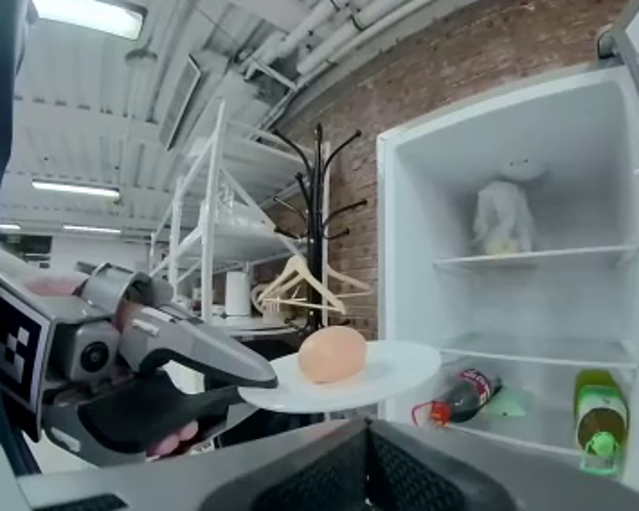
the plate at 382,369 or the spot at 621,198 nearer to camera -> the plate at 382,369
Tell me how far into the scene the spot at 337,83 sits, measured from the camera. -> 169.4 cm
the depth at the spot at 177,236? -> 194.2 cm
Depth check: is the spot at 393,288 in front of the egg at 332,355 from the camera's point of view? -> no
How far away from the viewer does the spot at 371,171 sit? -> 137.4 cm
How far from the camera would you say the spot at 128,331 is? -> 16.7 cm
